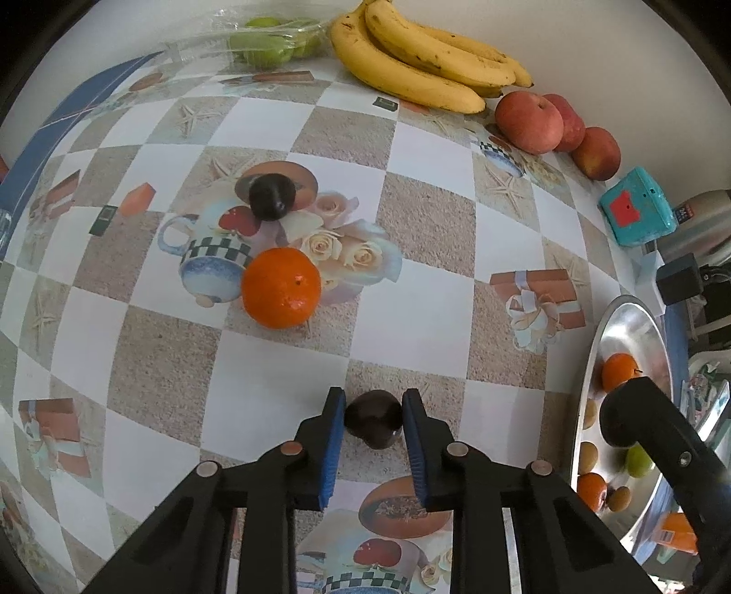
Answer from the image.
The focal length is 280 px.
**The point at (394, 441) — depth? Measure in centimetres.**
Around 12.2 centimetres.

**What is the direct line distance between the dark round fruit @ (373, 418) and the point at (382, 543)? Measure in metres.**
Around 0.079 metres.

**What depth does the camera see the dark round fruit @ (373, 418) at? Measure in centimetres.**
Around 11.6 centimetres.

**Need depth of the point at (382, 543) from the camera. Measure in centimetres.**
Around 11.7 centimetres.

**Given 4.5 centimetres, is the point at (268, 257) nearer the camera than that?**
No.

